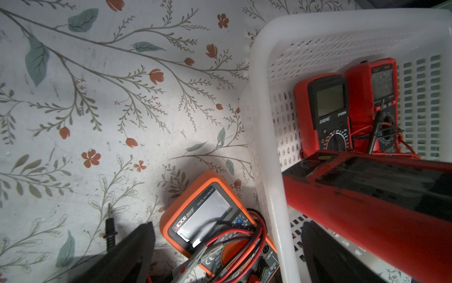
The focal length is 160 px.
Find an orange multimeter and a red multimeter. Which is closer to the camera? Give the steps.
Orange multimeter: pixel (207, 209), depth ≈ 17.1 cm
Red multimeter: pixel (320, 92), depth ≈ 22.3 cm
Depths: 17.1 < 22.3
Closer to the camera: orange multimeter
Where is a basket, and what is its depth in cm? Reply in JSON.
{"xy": [303, 45], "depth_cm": 14.0}
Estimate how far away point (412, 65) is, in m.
0.254
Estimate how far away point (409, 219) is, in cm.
9.2
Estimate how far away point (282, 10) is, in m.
0.234
